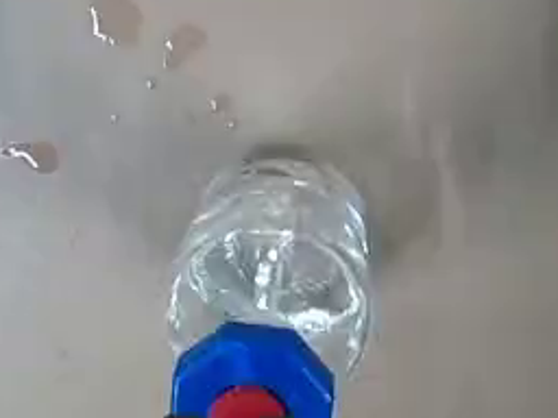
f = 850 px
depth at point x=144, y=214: 28 cm
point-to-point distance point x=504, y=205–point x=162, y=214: 11 cm
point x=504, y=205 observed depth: 27 cm
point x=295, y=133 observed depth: 27 cm
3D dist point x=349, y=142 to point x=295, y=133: 2 cm
